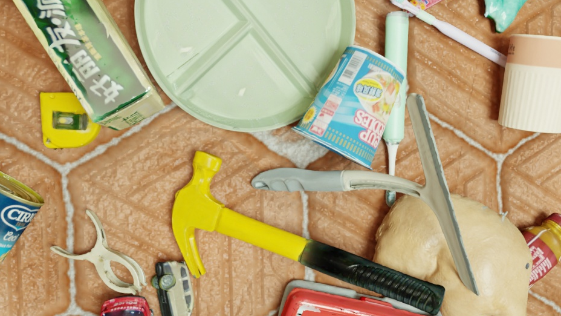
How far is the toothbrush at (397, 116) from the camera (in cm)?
64.4
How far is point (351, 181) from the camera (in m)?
0.546
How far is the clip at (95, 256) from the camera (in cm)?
57.7
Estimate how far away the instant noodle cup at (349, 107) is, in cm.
59.6
